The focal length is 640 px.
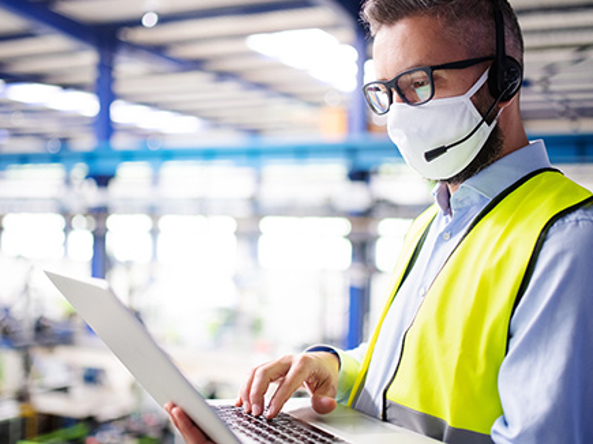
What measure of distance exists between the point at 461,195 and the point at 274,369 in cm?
51

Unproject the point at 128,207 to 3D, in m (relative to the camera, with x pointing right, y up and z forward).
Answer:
(-1.94, 0.17, 7.36)

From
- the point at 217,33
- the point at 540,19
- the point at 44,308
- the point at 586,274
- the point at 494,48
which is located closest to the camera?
the point at 586,274

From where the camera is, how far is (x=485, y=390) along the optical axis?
1033 mm

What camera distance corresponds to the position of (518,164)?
122 cm

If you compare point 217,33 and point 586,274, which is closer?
point 586,274

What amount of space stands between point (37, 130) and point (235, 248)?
5449mm

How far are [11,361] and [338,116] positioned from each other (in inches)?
229

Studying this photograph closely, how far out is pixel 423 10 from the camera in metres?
1.19

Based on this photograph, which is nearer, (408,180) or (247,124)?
(408,180)

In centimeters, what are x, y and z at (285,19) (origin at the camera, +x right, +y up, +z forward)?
(-13, 235, 744)

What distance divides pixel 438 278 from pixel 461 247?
7 centimetres

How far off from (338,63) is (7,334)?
6.21 metres

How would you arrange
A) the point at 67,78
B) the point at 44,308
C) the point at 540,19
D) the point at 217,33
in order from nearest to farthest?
the point at 540,19 < the point at 217,33 < the point at 67,78 < the point at 44,308

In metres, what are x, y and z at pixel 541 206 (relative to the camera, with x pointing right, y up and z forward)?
(0.39, 0.03, 1.04)

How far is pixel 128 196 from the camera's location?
7545 millimetres

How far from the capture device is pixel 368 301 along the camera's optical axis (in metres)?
8.43

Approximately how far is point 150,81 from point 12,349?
4.70 m

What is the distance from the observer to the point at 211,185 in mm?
11660

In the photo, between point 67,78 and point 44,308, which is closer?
point 67,78

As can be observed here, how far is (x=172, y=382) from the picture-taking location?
1063mm

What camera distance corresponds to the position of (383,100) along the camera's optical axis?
4.46 feet

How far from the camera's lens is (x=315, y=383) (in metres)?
1.37
